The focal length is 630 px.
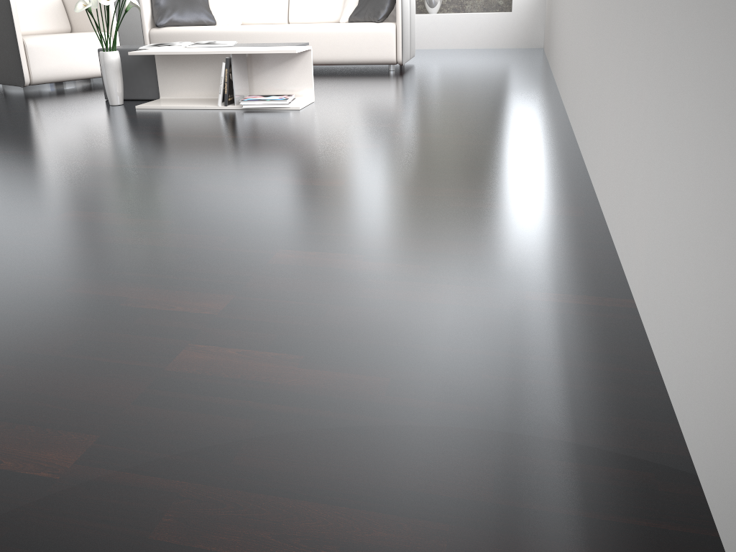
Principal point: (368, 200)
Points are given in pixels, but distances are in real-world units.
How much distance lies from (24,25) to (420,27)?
13.4 ft

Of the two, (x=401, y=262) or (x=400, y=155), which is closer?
(x=401, y=262)

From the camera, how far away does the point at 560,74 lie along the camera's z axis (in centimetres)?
376

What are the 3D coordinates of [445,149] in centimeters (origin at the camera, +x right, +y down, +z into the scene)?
(30, -19, 242)

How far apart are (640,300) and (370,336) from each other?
1.61 feet

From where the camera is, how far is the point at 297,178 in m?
2.08

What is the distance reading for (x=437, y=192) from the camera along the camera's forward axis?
1.88 m

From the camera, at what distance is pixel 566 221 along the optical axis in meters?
1.61

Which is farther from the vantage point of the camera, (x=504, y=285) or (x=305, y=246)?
(x=305, y=246)

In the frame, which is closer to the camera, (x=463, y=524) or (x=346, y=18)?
(x=463, y=524)

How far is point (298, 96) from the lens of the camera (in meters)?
3.68

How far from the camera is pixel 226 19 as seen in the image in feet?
18.6

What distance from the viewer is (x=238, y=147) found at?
8.36 feet

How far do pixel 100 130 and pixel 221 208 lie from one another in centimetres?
150

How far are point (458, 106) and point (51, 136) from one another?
78.4 inches

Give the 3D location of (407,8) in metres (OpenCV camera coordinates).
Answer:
(0.33, -1.57, 5.20)

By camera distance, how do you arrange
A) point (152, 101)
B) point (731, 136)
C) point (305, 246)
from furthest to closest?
point (152, 101), point (305, 246), point (731, 136)

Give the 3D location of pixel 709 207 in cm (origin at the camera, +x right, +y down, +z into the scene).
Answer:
(41, 1, 76)

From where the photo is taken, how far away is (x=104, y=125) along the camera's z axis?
123 inches

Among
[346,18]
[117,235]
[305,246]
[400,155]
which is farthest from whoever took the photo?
[346,18]

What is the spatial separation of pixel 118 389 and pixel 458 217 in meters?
0.97

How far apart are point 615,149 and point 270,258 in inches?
33.5

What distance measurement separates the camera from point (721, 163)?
721 mm
